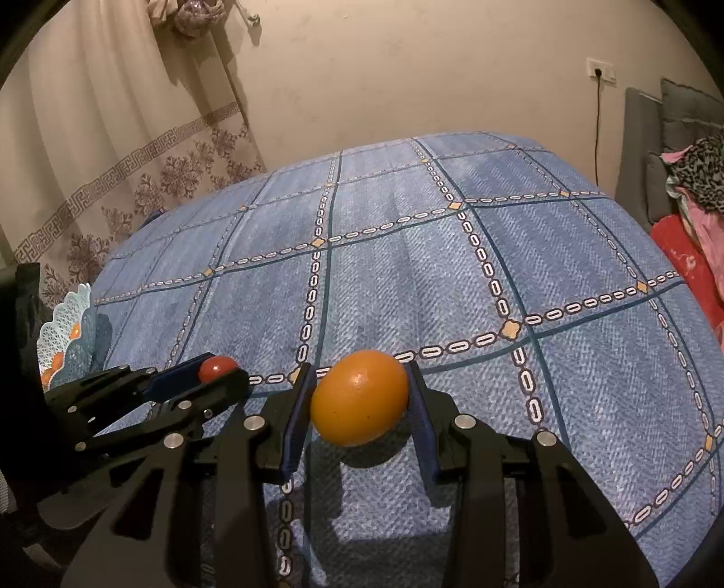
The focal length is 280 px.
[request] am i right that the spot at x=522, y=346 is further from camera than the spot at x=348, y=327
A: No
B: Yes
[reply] A
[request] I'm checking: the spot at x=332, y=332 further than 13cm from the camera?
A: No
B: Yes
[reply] B
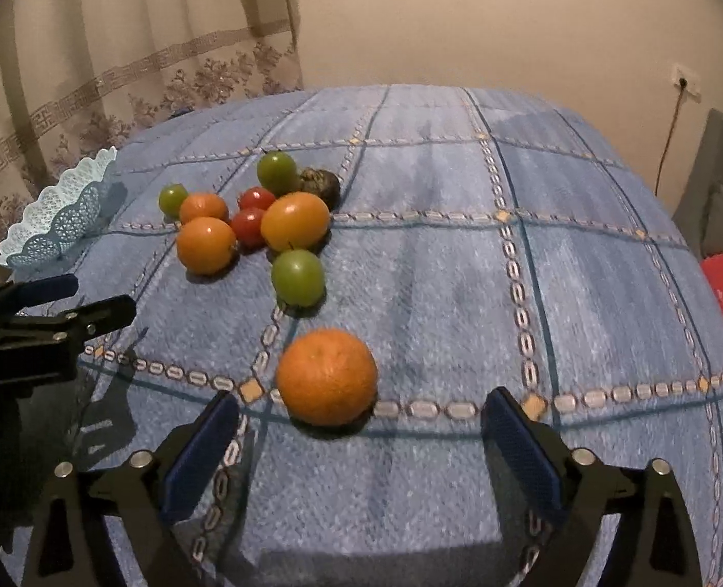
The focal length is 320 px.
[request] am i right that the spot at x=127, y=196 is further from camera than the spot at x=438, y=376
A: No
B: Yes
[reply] B
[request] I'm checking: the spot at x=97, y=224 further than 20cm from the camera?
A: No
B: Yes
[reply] B
